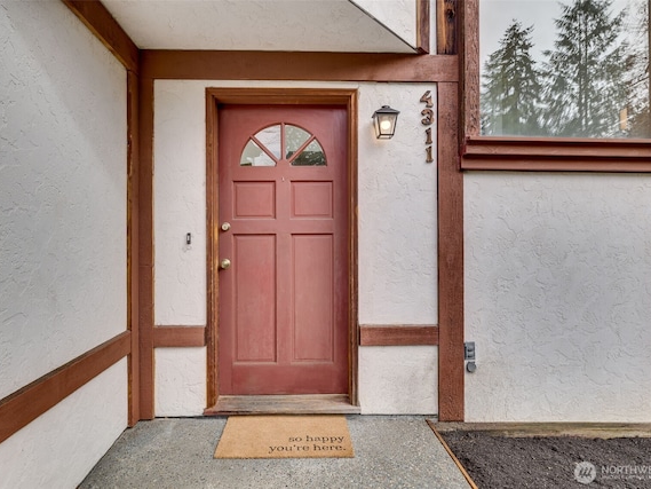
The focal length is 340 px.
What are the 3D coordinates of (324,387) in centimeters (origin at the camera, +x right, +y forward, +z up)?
(-1, 213, -90)

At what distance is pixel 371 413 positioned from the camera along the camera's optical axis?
2.00 meters

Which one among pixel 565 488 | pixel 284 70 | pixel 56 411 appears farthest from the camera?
pixel 284 70

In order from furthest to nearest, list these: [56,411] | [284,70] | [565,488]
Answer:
[284,70]
[565,488]
[56,411]

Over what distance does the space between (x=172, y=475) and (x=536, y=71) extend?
2.91m

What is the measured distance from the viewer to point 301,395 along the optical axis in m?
2.11

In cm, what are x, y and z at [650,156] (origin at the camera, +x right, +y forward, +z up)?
(187, 203, 51)

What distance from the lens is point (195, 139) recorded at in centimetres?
195

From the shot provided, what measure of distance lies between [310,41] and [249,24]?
345mm

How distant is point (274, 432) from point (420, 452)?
0.76 m

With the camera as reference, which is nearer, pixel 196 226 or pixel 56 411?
pixel 56 411

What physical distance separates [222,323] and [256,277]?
0.36 m

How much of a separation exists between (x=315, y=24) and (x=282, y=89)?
38 cm

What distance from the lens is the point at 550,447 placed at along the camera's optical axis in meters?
1.87

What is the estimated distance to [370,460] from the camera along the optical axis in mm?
1618

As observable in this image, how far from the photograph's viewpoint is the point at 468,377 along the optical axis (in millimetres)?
2028

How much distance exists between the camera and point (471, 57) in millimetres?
1974

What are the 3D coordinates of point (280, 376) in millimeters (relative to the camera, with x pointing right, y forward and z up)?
(-286, 2123, -831)

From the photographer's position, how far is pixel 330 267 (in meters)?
2.14

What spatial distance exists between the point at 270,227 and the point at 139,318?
928 mm

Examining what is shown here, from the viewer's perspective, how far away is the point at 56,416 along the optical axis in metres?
1.30

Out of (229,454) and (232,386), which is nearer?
(229,454)
